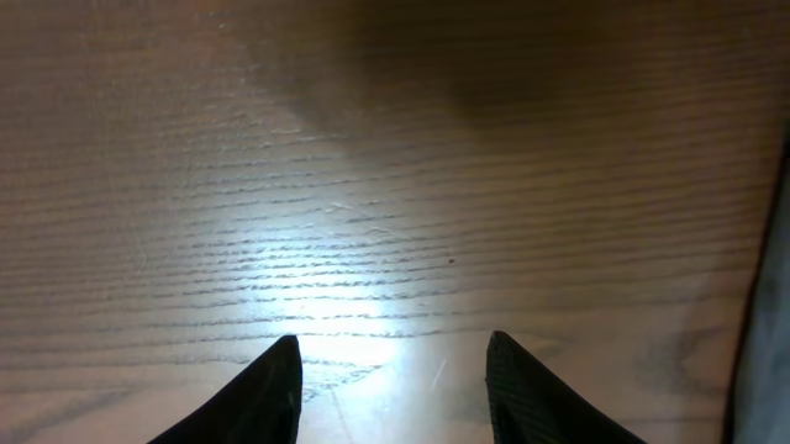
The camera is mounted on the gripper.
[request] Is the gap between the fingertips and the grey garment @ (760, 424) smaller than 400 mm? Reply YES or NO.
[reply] YES
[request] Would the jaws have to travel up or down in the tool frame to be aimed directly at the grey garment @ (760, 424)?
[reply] down
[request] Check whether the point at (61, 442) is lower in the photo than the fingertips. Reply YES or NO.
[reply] YES
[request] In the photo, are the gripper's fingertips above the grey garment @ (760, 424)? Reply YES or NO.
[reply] YES
